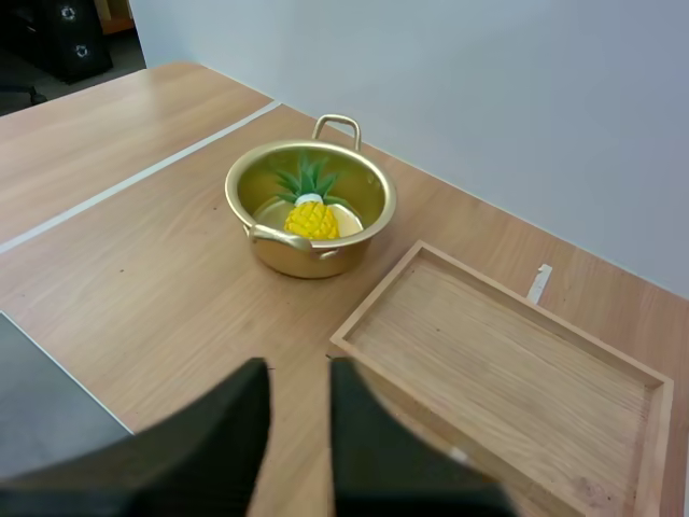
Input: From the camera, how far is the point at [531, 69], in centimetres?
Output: It's 42.0cm away.
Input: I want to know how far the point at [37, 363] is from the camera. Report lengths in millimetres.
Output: The point at [37, 363] sits about 328mm away.
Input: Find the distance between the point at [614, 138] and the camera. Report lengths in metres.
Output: Maybe 0.413m.
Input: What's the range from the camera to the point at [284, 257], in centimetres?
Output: Estimated at 38.5cm.
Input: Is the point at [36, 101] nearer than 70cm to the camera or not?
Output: No.
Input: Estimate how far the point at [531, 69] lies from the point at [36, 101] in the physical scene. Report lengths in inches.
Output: ~78.4in
